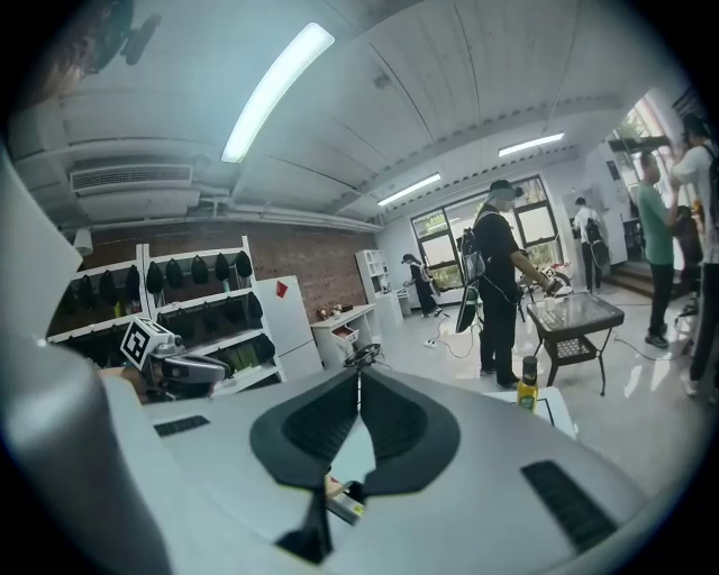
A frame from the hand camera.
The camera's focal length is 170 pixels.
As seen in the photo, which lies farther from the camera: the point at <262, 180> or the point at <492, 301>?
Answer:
point at <262, 180>
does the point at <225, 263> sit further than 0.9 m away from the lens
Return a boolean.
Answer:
True
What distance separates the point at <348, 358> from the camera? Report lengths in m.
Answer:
2.39
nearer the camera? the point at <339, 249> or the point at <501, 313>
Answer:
point at <501, 313>
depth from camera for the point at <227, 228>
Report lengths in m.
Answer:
1.91
